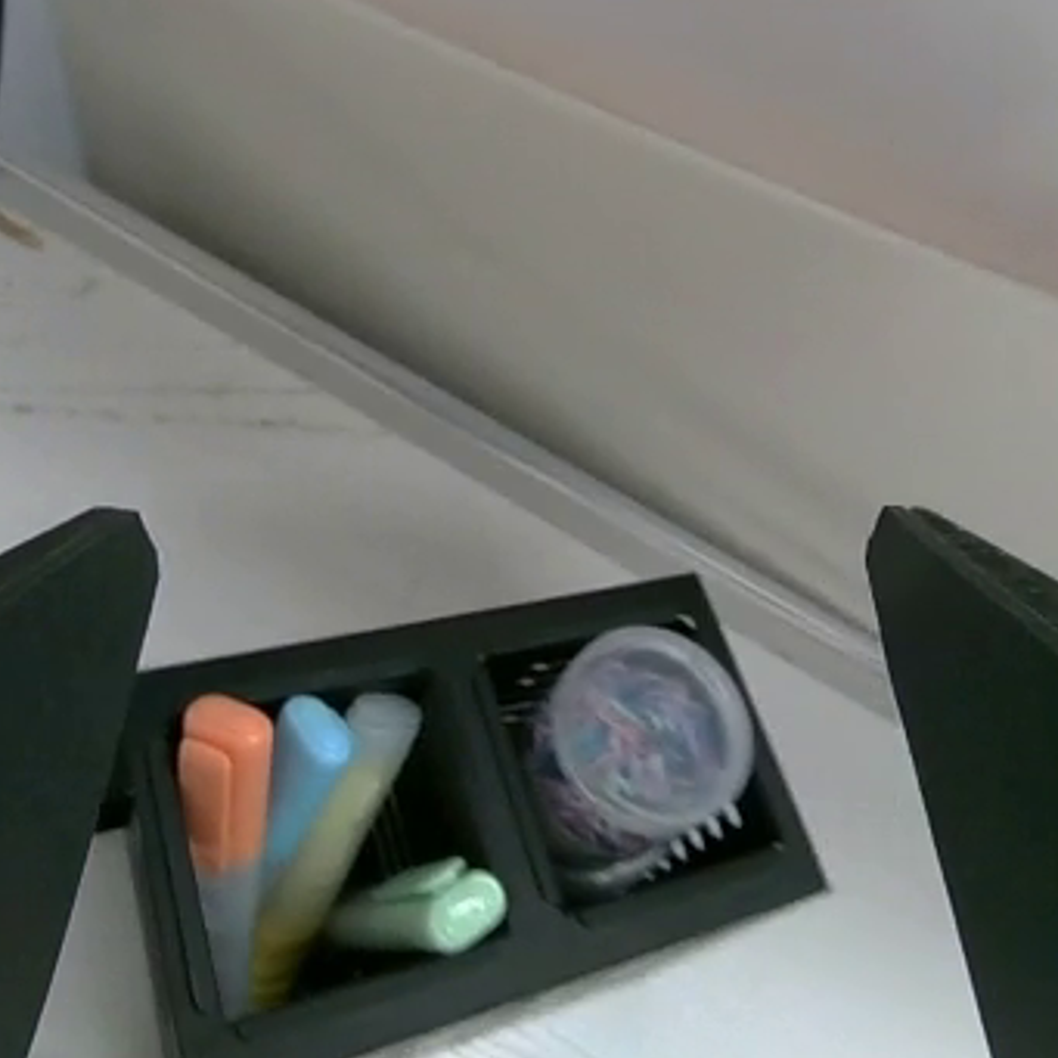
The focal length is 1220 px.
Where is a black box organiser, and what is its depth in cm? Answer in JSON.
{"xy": [473, 668], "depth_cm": 35.6}
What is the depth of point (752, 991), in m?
0.47
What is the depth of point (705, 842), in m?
0.36
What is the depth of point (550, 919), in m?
0.32
